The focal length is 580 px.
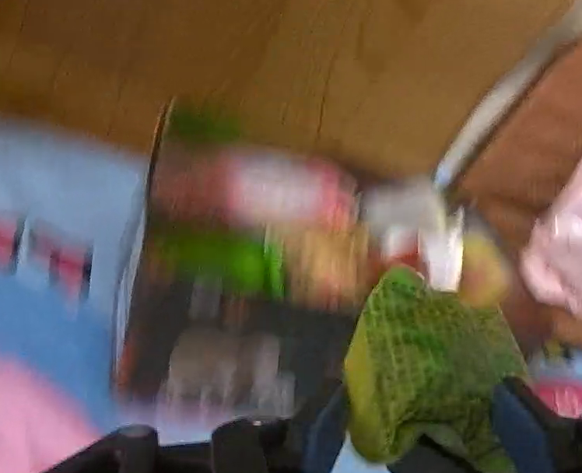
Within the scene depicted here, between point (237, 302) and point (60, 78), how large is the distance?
0.253 meters

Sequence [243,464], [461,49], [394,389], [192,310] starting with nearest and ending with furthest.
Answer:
[243,464], [394,389], [192,310], [461,49]

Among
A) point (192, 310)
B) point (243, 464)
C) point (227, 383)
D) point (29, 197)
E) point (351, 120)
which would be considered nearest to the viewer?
point (243, 464)

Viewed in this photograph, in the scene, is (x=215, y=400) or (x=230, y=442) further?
(x=215, y=400)

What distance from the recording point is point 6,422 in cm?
20.1

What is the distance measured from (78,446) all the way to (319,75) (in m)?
0.297

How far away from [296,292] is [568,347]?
30.2cm

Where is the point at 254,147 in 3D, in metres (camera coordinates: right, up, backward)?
(-0.021, 0.047, -0.309)

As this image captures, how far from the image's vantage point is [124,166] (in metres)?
0.358

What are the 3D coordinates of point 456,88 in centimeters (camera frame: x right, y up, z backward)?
(12.3, 11.5, -42.3)

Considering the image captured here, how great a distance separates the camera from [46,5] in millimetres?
337

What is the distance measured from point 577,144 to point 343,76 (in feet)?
0.690

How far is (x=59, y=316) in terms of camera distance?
252 millimetres

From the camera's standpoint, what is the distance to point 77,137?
1.197 ft

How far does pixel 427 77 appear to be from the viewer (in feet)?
1.358

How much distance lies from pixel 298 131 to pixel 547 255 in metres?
0.228

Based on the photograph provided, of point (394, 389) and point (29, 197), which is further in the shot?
point (29, 197)

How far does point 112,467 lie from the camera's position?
0.092m

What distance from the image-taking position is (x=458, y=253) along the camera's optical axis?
33.8 cm

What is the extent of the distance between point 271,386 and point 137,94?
0.795 ft

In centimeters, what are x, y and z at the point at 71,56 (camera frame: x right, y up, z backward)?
(-15.4, 12.0, -36.2)

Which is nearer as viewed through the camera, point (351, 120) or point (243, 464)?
point (243, 464)

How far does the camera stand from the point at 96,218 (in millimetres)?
311
